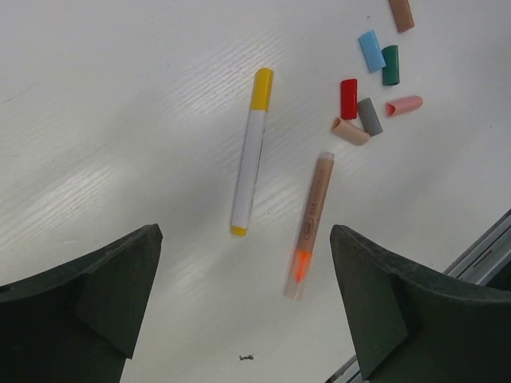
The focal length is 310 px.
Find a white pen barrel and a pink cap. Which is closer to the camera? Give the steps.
White pen barrel: at (249, 167), depth ≈ 22.8 cm
Pink cap: at (403, 105), depth ≈ 26.0 cm
Depths: 22.8 < 26.0
Closer to the camera: white pen barrel
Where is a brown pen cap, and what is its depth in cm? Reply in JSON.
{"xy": [402, 11], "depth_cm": 25.3}
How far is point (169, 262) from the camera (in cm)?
22.3
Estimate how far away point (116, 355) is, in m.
0.10
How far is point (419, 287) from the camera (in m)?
0.07
